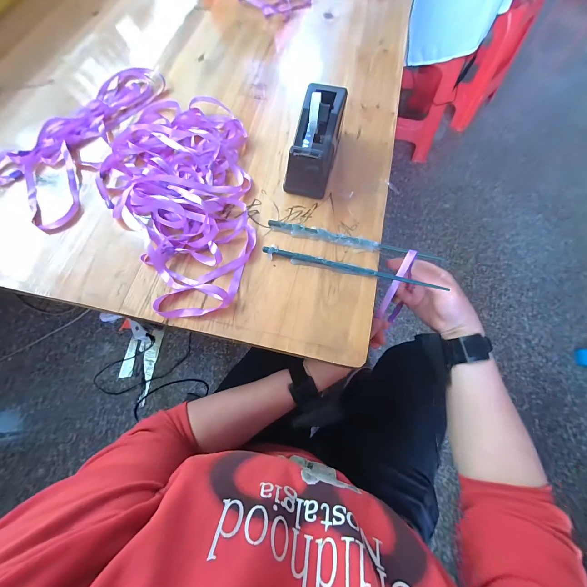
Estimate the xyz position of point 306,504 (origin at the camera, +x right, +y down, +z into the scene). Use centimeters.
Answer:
(1.1, 18.8, 23.8)

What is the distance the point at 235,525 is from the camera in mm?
200

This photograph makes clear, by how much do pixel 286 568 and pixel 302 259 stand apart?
284 millimetres

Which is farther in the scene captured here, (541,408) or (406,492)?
(541,408)

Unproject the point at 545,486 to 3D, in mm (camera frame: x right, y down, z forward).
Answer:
(285, 219, 303)

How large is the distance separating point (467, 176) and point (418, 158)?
261 millimetres

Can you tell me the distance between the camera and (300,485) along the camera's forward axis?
25.1 cm

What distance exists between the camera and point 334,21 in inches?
22.33

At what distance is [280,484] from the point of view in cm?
24.5

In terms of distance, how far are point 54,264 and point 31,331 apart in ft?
3.247

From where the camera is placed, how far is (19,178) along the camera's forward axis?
1.330 ft

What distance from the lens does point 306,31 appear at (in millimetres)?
549

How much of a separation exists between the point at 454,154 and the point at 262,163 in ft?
4.626

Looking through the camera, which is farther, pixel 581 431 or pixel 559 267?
pixel 559 267

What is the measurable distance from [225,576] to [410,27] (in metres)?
1.433

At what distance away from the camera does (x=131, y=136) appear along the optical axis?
42.5 centimetres

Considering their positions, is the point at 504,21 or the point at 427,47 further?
the point at 504,21

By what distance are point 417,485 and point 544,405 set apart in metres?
0.879

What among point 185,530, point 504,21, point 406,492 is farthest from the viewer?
point 504,21

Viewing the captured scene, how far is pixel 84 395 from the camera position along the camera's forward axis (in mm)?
960

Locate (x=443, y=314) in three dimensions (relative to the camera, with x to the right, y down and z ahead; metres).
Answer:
(0.213, 0.030, 0.380)

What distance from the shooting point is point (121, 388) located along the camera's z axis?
38.24 inches

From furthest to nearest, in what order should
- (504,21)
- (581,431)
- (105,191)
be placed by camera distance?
(504,21), (581,431), (105,191)
